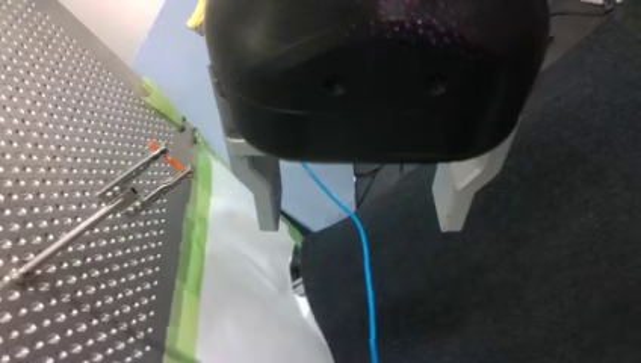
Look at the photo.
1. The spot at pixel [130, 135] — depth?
61.9 centimetres
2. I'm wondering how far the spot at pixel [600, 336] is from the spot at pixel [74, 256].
66.5 centimetres
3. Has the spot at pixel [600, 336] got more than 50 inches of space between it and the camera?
no
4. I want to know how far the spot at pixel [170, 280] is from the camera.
52.0 centimetres
